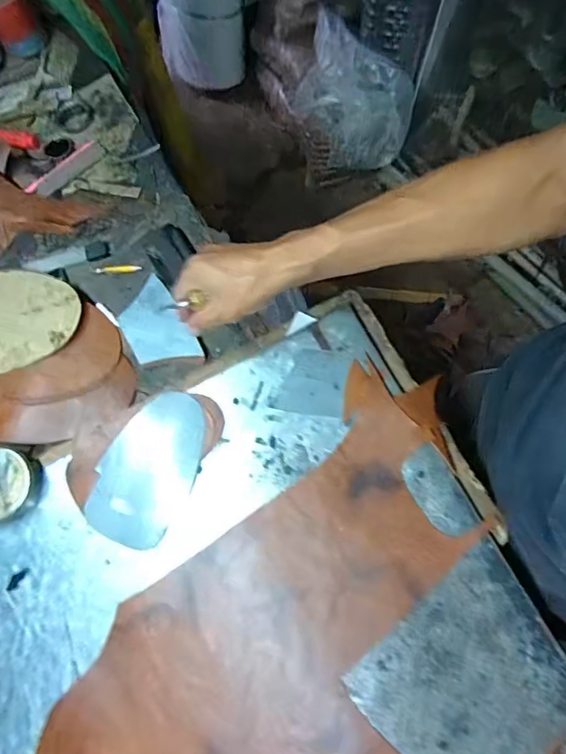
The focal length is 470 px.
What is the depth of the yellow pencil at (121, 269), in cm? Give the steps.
Opposite edges: (95, 271), (142, 268)
Real span parallel to the image plane ≈ 6.2 cm
Apparent span = sqrt((142 - 95)^2 + (271 - 268)^2) = 47 px
Depth = focal length * real span / apparent span = 470 * 6.2 / 47 = 62.0 cm
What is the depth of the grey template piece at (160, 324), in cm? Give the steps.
Opposite edges: (151, 273), (202, 357)
Real span parallel to the image plane ≈ 12.1 cm
Apparent span = sqrt((202 - 151)^2 + (357 - 273)^2) = 98 px
Depth = focal length * real span / apparent span = 470 * 12.1 / 98 = 58.0 cm
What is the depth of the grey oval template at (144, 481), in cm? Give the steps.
Opposite edges: (190, 393), (115, 543)
Real span parallel to the image plane ≈ 18.0 cm
Apparent span = sqrt((190 - 115)^2 + (543 - 393)^2) = 168 px
Depth = focal length * real span / apparent span = 470 * 18.0 / 168 = 50.4 cm
